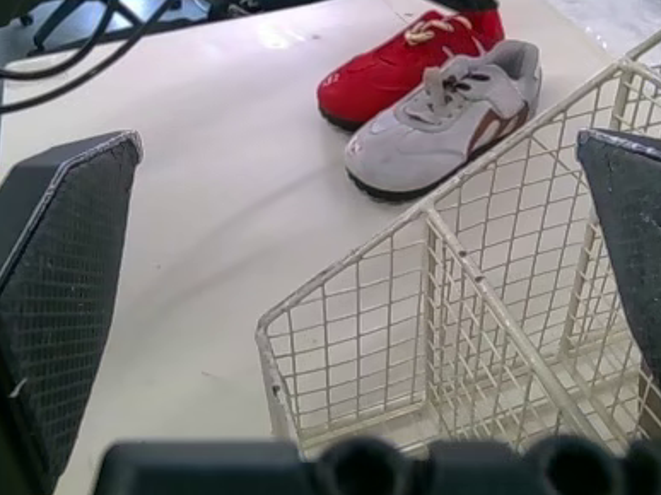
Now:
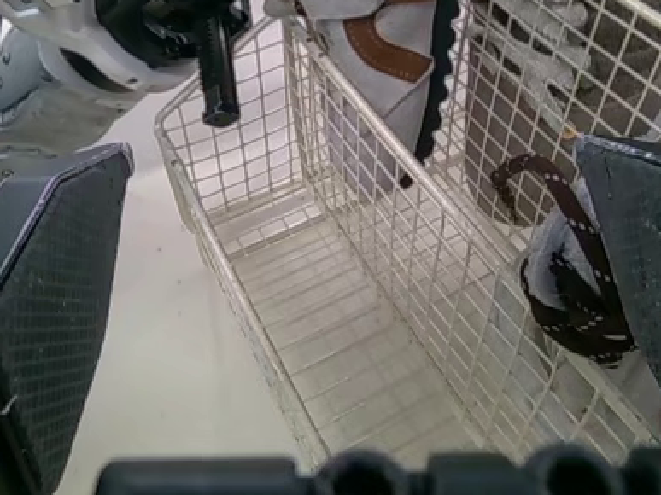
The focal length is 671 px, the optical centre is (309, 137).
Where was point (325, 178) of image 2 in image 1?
[451, 399]
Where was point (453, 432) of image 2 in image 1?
out of view
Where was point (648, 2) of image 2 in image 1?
out of view
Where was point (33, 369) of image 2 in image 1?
on the gripper
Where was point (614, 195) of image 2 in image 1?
on the gripper
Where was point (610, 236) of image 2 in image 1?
on the gripper
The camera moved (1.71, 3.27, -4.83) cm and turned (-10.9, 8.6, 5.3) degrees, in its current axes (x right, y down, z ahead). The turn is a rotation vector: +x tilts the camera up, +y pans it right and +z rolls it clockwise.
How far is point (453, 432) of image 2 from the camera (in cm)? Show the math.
In image 1: out of view, so can't triangulate
Depth by eye ≈ 29.3 cm
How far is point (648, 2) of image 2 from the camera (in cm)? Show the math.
In image 1: out of view, so can't triangulate
Depth by eye ≈ 21.8 cm
